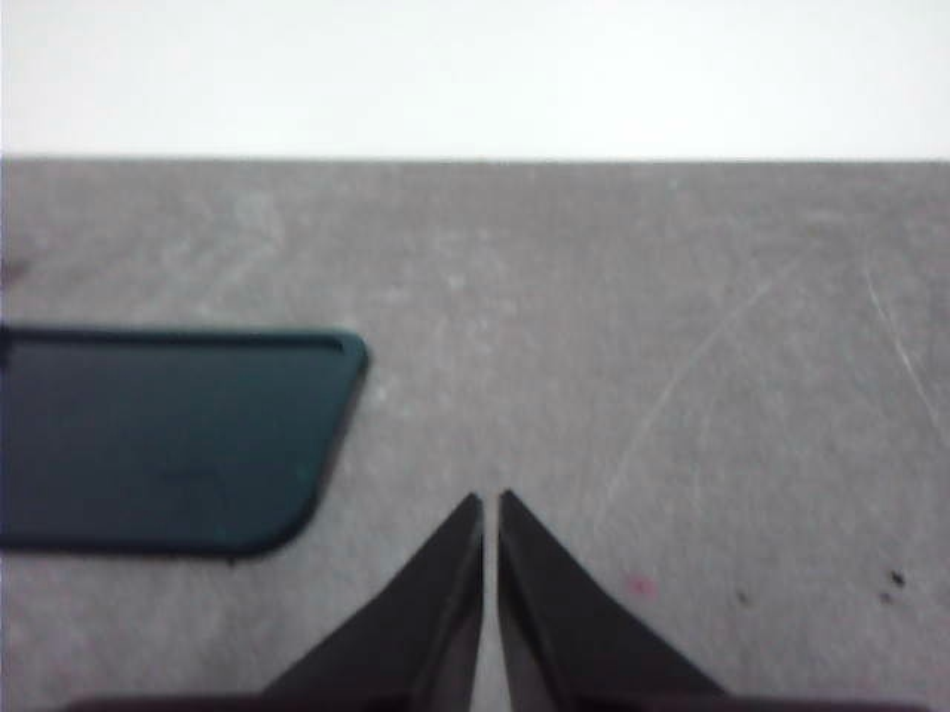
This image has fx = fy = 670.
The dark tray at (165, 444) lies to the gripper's left.
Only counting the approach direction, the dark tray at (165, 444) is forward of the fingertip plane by 18 centimeters.
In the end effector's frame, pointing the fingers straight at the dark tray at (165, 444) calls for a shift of 15 centimeters to the left and 8 centimeters down.
